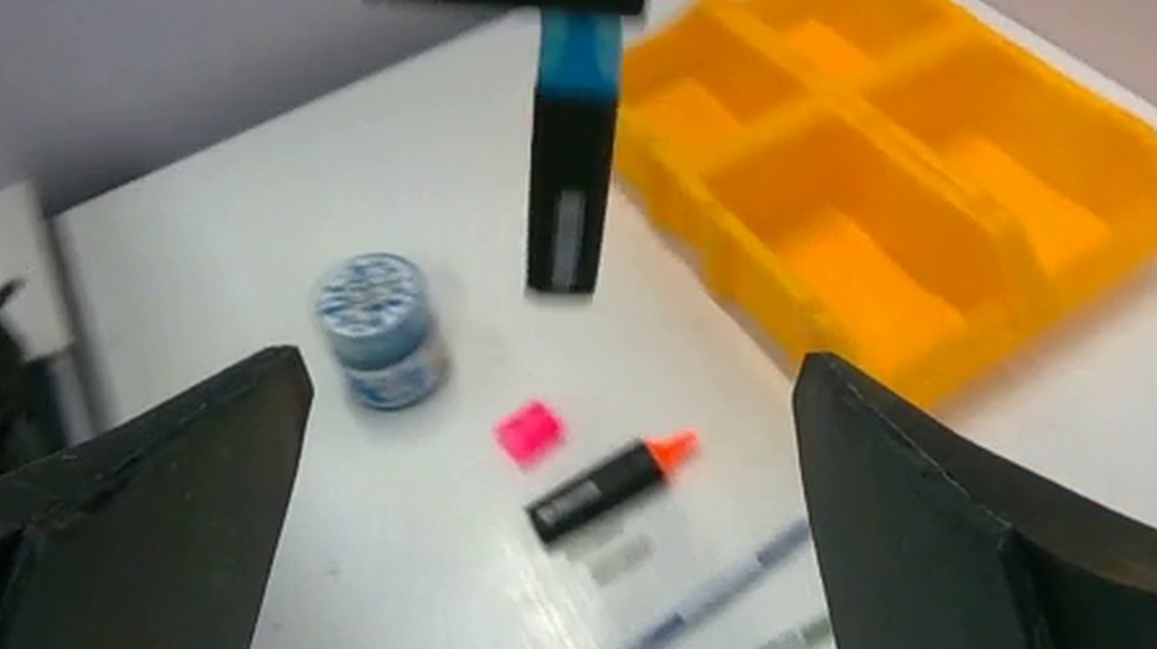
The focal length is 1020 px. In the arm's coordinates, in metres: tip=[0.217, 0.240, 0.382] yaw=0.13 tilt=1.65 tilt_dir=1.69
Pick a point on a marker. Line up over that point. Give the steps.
Marker: pixel (645, 464)
Where the gripper would land: below the image
Gap right in the image ≈ -0.009 m
Gap up in the image ≈ 0.205 m
Image right, in the arm's axes = (cos(yaw), sin(yaw)) = (cos(0.13), sin(0.13)) = (0.992, 0.130)
Image up, in the arm's axes = (-sin(yaw), cos(yaw)) = (-0.130, 0.992)
Move = gap right · image right + gap up · image up = -0.009 · (0.992, 0.130) + 0.205 · (-0.130, 0.992) = (-0.036, 0.202) m
New position = tip + move = (0.217, 0.240) + (-0.036, 0.202) = (0.181, 0.442) m
Distance to move = √((-0.036)² + 0.202²) = 0.205 m
Already lined up (within 0.02 m)? 0.205 ≥ 0.02, so no
